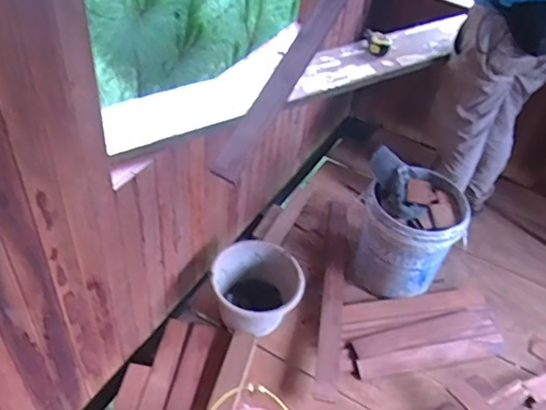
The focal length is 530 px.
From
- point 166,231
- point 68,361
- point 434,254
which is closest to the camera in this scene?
point 68,361

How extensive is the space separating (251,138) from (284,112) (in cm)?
93.5

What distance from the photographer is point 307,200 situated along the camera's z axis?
6.780ft

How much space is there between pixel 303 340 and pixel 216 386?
290 millimetres

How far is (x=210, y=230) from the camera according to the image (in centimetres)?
168.6

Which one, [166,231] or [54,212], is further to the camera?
[166,231]

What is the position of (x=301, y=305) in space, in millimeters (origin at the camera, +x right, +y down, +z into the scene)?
(89, 308, 1637)

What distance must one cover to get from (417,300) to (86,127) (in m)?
1.21

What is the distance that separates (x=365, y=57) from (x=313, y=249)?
70.7 cm

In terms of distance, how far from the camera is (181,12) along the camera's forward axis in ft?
7.63

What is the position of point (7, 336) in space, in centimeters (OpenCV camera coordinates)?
(-51.7, 25.7, 103.9)

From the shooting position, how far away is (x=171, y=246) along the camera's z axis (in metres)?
1.49

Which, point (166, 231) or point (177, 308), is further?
point (177, 308)

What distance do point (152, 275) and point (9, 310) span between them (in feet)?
1.57

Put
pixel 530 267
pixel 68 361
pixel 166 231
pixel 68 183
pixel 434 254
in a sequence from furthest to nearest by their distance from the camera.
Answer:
1. pixel 530 267
2. pixel 434 254
3. pixel 166 231
4. pixel 68 361
5. pixel 68 183

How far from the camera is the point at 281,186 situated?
83.22 inches

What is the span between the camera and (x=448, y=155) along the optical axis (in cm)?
181.6

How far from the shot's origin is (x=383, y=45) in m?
1.61

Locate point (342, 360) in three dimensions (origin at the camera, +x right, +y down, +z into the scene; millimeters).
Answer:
(203, 454, 1561)

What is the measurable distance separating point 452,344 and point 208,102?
1.03m

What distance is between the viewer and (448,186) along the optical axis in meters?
1.74

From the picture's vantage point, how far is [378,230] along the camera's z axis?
163.4 centimetres

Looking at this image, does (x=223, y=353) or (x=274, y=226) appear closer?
(x=223, y=353)
